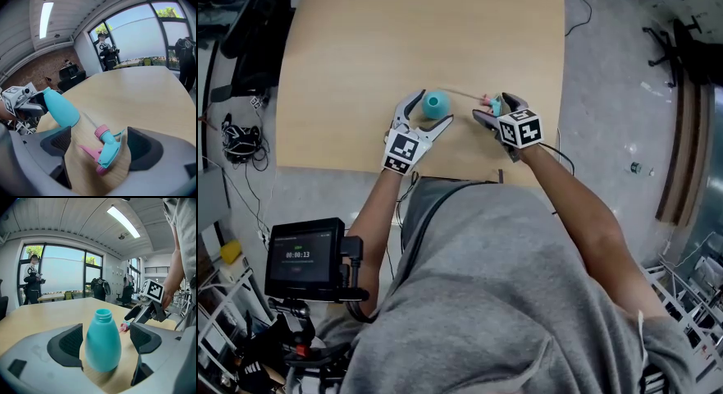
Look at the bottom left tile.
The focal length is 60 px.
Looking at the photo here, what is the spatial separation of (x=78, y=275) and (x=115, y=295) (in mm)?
1834

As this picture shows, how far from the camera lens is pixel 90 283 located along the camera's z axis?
263.9 cm

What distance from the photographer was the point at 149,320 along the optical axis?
25.0 centimetres

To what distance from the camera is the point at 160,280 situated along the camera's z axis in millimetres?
4740

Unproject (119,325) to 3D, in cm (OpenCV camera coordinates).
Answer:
(11.0, 15.3, 26.5)

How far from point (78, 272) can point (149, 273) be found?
7811mm

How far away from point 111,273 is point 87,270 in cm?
110.6

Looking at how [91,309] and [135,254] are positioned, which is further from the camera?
[135,254]

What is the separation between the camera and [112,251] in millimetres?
2539

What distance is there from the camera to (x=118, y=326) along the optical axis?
262mm

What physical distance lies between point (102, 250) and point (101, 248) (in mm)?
135

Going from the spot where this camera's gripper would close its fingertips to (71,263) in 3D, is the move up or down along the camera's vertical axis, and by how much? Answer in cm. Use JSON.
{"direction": "up", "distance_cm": 134.7}

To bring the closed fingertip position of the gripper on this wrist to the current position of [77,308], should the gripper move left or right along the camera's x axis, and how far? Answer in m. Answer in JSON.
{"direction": "left", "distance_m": 0.205}

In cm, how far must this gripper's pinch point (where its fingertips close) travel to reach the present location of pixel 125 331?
17.9

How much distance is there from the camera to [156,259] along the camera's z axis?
402.7cm

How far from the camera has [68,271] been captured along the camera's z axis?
212.2cm

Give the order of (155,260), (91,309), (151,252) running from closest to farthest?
1. (91,309)
2. (151,252)
3. (155,260)

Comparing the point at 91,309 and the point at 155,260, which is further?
the point at 155,260

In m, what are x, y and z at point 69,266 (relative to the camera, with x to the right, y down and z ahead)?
(-1.164, -1.169, 2.094)

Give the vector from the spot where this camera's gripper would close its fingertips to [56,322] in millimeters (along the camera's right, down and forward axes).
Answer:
(-269, 97, 185)

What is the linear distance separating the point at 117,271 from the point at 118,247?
4.140ft

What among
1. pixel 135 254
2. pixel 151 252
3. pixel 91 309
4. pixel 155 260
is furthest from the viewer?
pixel 155 260

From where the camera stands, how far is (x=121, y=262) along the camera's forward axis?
3165mm

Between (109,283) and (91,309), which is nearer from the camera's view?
(91,309)

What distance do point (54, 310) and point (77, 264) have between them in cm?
237.7

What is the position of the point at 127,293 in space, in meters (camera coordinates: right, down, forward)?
(1.373, -0.136, 2.455)

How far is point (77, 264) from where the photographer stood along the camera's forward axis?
2.237 m
